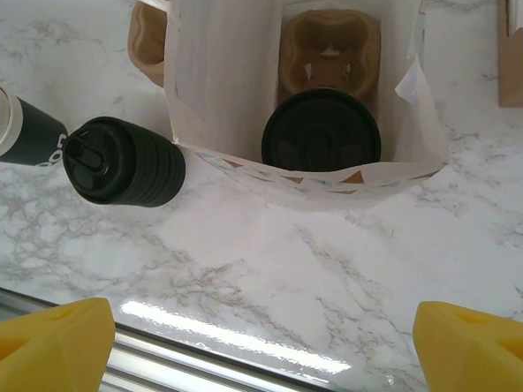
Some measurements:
**Question:** Moving forward 50 centimeters along where it's aimed, does the hand stay short of the brown pulp carrier at 331,42? Answer yes or no.
**Answer:** No

**Question:** Moving forward 15 centimeters along where it's aimed, does the hand stay short of the brown cardboard box at 519,48? Answer yes or no.
**Answer:** Yes

**Question:** Moving forward 30 centimeters along where it's aimed, does the hand stay short of the white paper bag at 218,74? Answer yes or no.
**Answer:** No

**Question:** Moving forward 8.1 centimeters along where it's aimed, does the hand stay short of the takeout coffee at 322,131? Answer yes or no.
**Answer:** Yes

**Question:** Tell me if the brown pulp carrier at 331,42 is further right than the fingers. Answer yes or no.
**Answer:** Yes

**Question:** From what the wrist cam shows, up or down to be dead-on the white paper bag at 218,74?
**Answer:** Shift up, then it points at the white paper bag at 218,74.

**Question:** How far left or right should I steer the arm to line up with the brown cardboard box at 519,48?
**Answer:** For the brown cardboard box at 519,48: 24.9 centimeters to the right.

